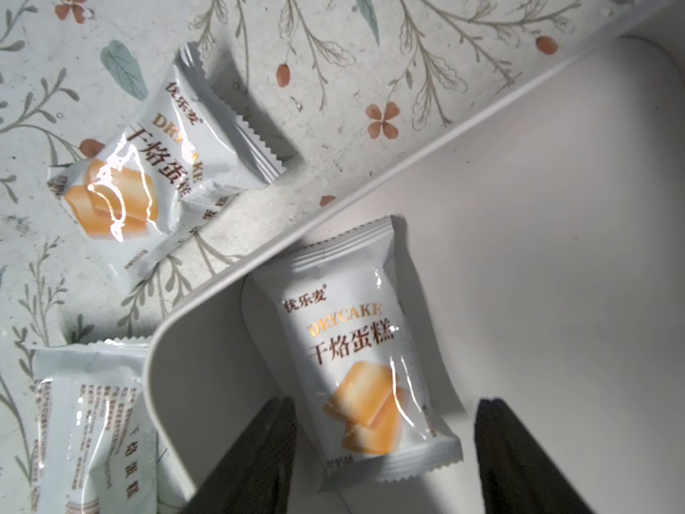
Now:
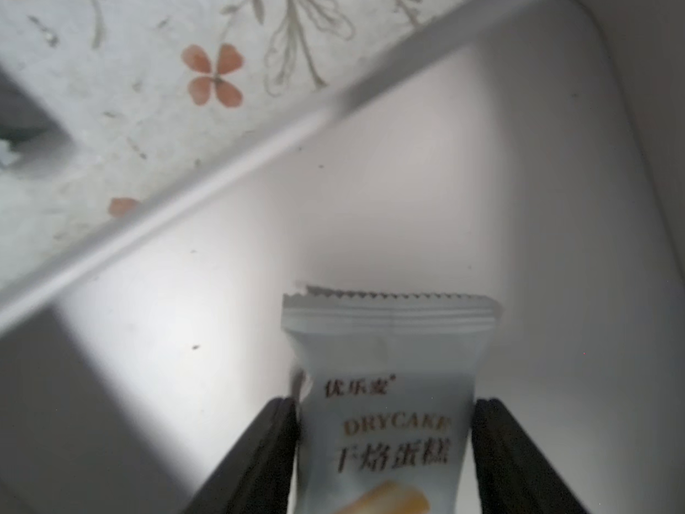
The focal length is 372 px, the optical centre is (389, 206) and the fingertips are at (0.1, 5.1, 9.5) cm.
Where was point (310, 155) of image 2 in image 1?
[460, 154]
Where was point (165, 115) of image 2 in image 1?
[354, 145]
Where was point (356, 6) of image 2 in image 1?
[468, 72]
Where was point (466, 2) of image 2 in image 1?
[543, 61]
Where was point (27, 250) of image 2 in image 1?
[275, 226]
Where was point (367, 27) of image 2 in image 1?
[475, 83]
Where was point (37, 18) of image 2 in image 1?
[294, 97]
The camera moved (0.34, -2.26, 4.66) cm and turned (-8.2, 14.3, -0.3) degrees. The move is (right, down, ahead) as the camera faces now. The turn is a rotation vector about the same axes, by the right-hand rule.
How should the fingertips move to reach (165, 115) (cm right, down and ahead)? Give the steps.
Match in image 1: (354, 145)
Lens distortion: small
Corrected for the turn = (354, 145) rotated by (8.2, -14.3, 0.3) degrees = (253, 83)
Disparity in x = 253 - 165 = 88 px
Pixels from centre = 253 - 389 = -136 px
Depth = (focal length * move right - pixels from centre * move ahead) / disparity = (372 * 0.34 - (-136) * 4.66) / 88 = (126.48 - (-633.76)) / 88 = 760.24 / 88 = 8.6 cm
Right of the camera = (x - centre x) * depth / focal length = (165 - 389) * 8.6 / 372 = -5.2 cm
Down from the camera = (y - centre y) * depth / focal length = (115 - 206) * 8.6 / 372 = -2.1 cm
Offset = (right, down, depth) - fingertips = (-5.2, -2.1, 8.6) - (0.1, 5.1, 9.5) = (-5.3, -7.2, -0.9) cm
Between the fingers? no
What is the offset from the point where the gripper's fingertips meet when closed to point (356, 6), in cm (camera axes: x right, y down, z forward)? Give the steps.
Match in image 1: (468, 72)
Lens distortion: small
Corrected for the turn = (468, 72) rotated by (8.2, -14.3, 0.3) degrees = (377, 12)
Disparity in x = 377 - 356 = 21 px
Pixels from centre = 377 - 389 = -12 px
Depth = (focal length * move right - pixels from centre * move ahead) / disparity = (372 * 0.34 - (-12) * 4.66) / 21 = (126.48 - (-55.92)) / 21 = 182.4 / 21 = 8.7 cm
Right of the camera ~ -0.8 cm
Down from the camera ~ -4.3 cm
Offset = (right, down, depth) - fingertips = (-0.8, -4.3, 8.7) - (0.1, 5.1, 9.5) = (-0.9, -9.4, -0.8) cm
Between the fingers? no
